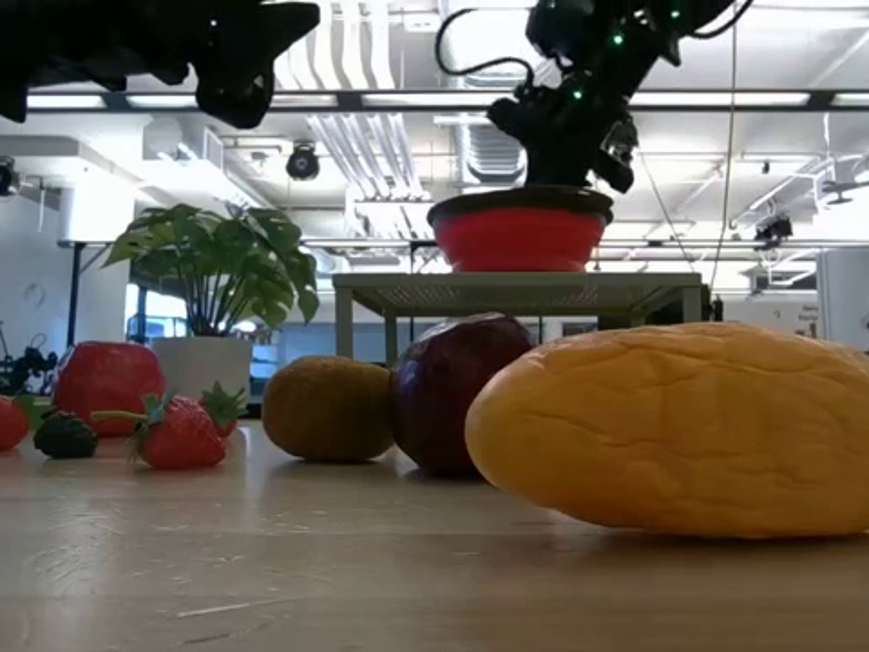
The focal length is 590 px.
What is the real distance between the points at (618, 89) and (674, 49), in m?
0.059
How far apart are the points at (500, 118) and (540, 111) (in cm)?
8.0
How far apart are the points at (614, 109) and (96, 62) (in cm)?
42.0
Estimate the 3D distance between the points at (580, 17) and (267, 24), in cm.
32.8
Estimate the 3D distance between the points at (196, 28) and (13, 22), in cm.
9.6
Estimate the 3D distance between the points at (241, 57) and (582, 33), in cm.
34.4
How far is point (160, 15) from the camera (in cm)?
30.3
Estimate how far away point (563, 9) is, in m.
0.575
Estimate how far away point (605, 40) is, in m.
0.552
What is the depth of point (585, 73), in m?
0.565
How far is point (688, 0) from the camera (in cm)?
52.7
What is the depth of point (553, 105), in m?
0.589
